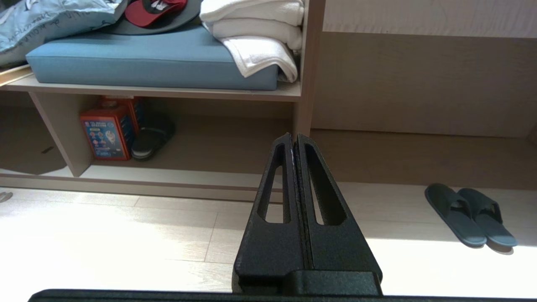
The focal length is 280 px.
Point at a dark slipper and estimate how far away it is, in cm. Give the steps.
Position in the image: (450, 204)
Edge pixels: (433, 183), (483, 244)
Size in pixels = sqrt((483 - 433)**2 + (244 - 183)**2) = 79 px
Physical size ~ 26.6 cm
Distance from the camera = focal length * physical size / size in pixels = 280 * 26.6 / 79 = 94.3 cm
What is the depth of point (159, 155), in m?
1.11
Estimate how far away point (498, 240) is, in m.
0.86
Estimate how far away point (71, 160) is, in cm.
96.1
